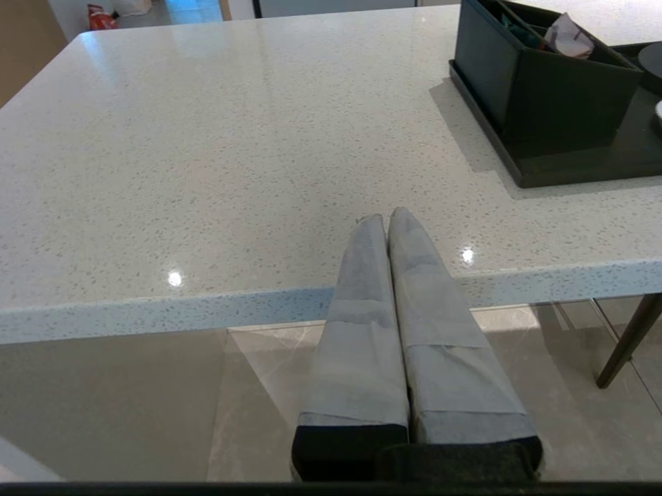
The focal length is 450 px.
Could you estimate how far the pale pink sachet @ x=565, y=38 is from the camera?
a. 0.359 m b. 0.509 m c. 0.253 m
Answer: a. 0.359 m
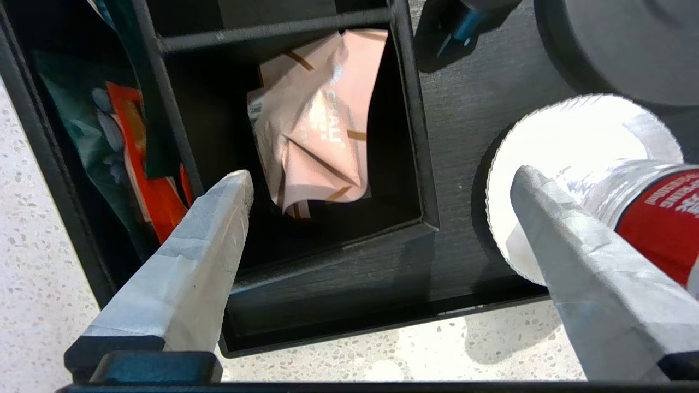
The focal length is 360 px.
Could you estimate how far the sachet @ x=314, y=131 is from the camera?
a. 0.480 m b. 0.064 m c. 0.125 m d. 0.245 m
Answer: c. 0.125 m
